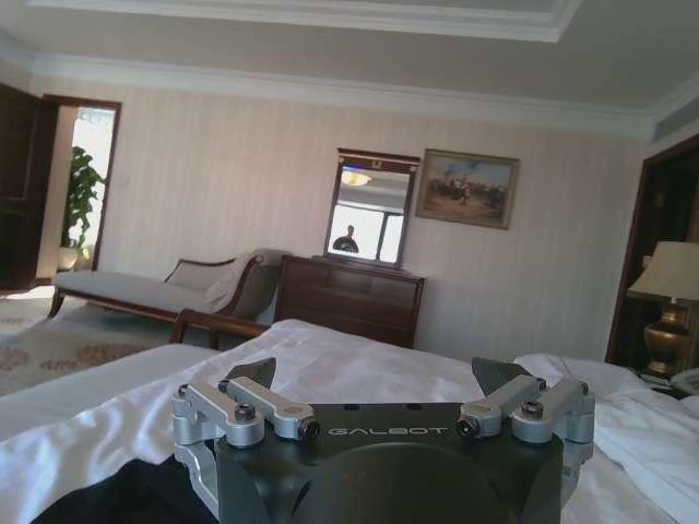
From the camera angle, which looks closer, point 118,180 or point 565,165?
point 565,165

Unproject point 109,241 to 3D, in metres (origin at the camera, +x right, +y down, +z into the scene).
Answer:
(-2.439, -0.259, 4.348)

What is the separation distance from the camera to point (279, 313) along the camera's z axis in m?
3.55

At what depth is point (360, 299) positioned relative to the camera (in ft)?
11.24

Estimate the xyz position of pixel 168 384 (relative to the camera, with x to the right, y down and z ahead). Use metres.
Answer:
(-0.425, 0.275, 1.004)

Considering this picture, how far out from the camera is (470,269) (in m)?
3.73

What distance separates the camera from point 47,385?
4.257 ft

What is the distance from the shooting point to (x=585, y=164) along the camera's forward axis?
3549mm

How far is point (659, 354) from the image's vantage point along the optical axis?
2.27 metres

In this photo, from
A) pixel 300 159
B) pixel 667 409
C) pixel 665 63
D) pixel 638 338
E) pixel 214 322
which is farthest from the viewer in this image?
pixel 300 159

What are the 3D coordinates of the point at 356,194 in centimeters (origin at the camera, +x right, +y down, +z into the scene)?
(5.6, -64.9, 386.4)

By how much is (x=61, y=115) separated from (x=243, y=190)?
2.29 m

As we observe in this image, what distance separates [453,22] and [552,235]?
186.7 cm

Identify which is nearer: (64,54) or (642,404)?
(642,404)

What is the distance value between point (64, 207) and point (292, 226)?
2.91 m

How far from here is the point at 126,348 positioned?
3.19 m

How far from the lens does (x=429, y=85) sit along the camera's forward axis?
363.5 cm

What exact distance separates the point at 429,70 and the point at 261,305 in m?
2.37

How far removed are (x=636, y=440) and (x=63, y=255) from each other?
6.14 m

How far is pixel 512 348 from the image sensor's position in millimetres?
3660

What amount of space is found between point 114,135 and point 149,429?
14.473 ft

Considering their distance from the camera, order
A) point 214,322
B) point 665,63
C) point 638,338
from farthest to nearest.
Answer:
point 638,338
point 665,63
point 214,322

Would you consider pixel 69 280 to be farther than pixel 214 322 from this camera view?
Yes
